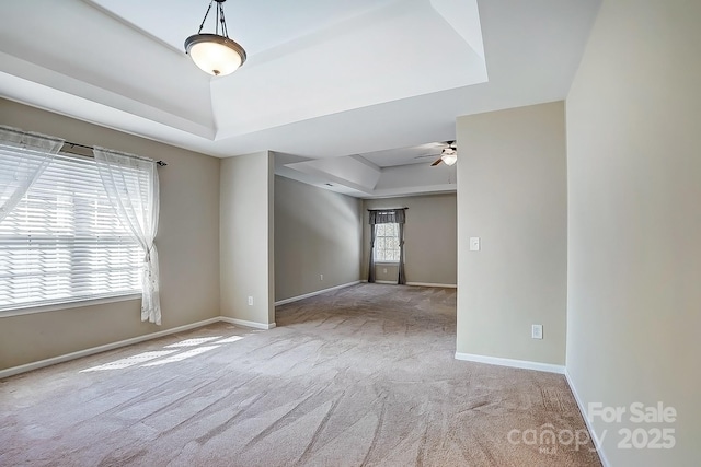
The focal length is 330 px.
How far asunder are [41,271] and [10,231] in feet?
1.45

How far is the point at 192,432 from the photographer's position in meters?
2.06

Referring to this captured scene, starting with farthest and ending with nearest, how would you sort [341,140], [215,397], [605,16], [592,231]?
[341,140]
[215,397]
[592,231]
[605,16]

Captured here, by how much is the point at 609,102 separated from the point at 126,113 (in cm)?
381

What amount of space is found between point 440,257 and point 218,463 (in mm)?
7520

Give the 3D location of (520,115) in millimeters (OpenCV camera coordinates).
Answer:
(1621, -1126, 3100)

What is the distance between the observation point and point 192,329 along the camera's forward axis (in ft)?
14.5

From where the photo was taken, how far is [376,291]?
7.79 meters

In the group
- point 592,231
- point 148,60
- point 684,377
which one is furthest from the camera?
point 148,60

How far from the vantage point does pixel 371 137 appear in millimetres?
4047

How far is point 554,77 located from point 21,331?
16.6ft

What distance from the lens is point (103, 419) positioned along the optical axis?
2.21 m

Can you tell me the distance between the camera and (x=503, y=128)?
10.4 ft

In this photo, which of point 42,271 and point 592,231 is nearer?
point 592,231

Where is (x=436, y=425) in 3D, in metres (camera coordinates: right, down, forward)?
(0.56, 1.25, 2.11)

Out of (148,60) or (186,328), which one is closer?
(148,60)

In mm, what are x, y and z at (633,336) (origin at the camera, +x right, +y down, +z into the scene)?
(1189, 432, 1368)

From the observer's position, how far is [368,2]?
8.07 ft

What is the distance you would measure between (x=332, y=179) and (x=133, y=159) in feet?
12.0

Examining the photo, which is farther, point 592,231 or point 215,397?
point 215,397

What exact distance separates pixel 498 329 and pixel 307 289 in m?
4.66

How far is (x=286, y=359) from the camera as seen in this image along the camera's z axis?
3.34 metres

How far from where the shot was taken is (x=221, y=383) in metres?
2.77
